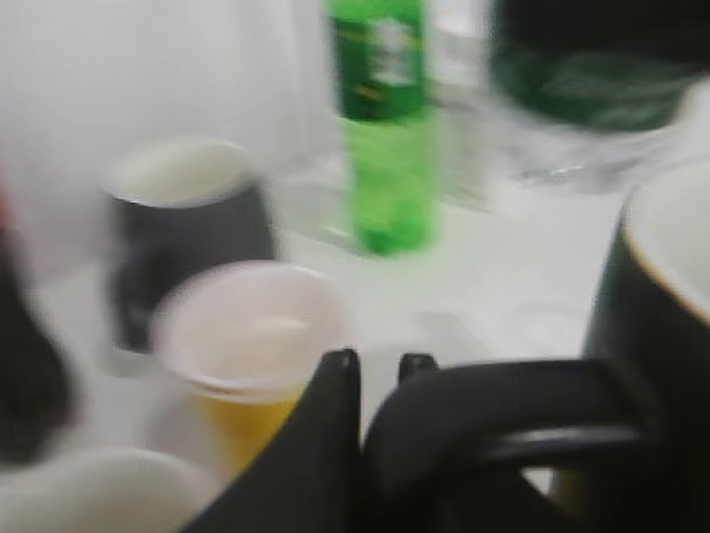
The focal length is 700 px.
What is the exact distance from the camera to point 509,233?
1.609 feet

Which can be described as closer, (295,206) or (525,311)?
(525,311)

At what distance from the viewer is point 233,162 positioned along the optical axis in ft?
1.338

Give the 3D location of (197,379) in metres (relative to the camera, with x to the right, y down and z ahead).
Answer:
(-0.055, 0.039, 0.249)

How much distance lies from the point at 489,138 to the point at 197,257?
0.239 metres

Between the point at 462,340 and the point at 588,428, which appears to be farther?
the point at 462,340

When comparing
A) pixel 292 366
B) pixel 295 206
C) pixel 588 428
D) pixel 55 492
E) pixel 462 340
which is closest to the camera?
pixel 588 428

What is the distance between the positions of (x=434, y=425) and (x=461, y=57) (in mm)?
454

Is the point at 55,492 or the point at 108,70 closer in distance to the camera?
the point at 55,492

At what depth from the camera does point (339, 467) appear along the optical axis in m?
0.084

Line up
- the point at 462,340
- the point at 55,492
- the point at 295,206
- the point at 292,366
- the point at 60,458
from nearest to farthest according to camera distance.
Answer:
the point at 55,492
the point at 292,366
the point at 60,458
the point at 462,340
the point at 295,206

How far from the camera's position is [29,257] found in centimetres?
45.0

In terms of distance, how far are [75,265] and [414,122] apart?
0.250m

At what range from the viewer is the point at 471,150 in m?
0.496

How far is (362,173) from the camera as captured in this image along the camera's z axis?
0.442m

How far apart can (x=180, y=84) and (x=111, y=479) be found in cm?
34.2

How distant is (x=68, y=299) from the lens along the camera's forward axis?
0.450 metres

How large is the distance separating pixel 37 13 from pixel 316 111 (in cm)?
25.1

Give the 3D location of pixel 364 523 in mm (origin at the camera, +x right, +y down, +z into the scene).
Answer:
(1, 29, 82)

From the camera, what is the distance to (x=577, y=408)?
0.245ft

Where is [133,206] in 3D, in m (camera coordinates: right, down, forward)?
(-0.112, -0.031, 0.355)

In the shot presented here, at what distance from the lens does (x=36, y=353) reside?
0.966 feet

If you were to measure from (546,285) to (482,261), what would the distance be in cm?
4.6
